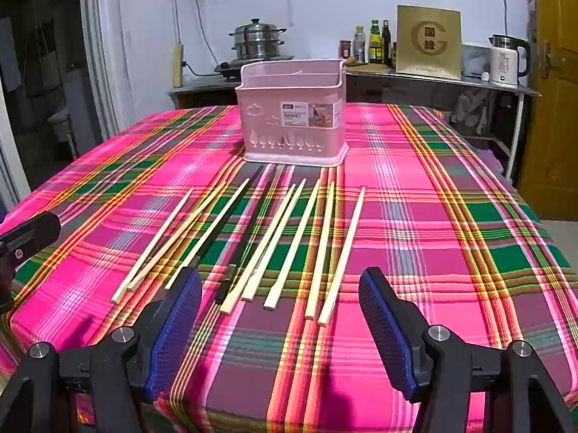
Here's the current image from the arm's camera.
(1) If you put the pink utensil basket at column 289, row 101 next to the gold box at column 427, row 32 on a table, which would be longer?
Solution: the gold box
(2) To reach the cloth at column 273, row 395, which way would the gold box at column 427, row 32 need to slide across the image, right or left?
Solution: left
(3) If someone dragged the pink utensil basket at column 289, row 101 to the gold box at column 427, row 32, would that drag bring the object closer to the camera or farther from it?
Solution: farther
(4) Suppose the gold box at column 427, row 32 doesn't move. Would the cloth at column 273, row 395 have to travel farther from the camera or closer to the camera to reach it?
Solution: farther
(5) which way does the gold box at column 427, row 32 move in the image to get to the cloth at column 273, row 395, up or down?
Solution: down
